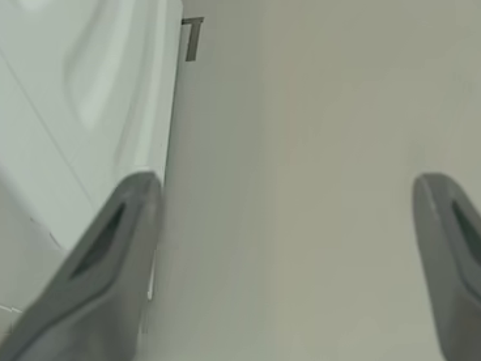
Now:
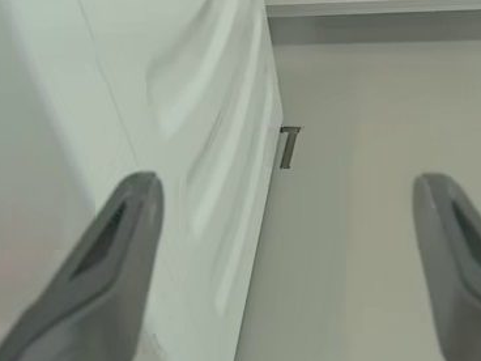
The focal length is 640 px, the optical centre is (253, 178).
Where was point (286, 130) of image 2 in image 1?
[188, 21]
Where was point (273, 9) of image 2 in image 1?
out of view
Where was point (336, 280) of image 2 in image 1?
[253, 167]
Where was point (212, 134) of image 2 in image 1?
[92, 17]
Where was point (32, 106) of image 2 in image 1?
out of view
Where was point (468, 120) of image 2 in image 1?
out of view
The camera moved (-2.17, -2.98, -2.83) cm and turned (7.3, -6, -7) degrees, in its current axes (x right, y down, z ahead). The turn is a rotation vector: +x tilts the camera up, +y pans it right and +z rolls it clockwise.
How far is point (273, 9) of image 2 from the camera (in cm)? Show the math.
In image 1: out of view, so can't triangulate
Depth ≈ 92.2 cm
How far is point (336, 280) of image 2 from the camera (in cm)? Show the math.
In image 1: (253, 167)
Lens distortion: small
Corrected for the turn = (253, 167) rotated by (-7.3, 6, 7) degrees = (317, 253)
Disparity in y = 253 − 280 = -27 px
Pixels from centre = 253 − 178 = 75 px
Depth = (focal length × move down − pixels from centre × move ahead) ÷ disparity = (640 × (-2.98) − 75 × (-2.83)) ÷ (-27) = (-1907.2 − (-212.25)) ÷ (-27) = -1694.95 ÷ (-27) = 62.8 cm
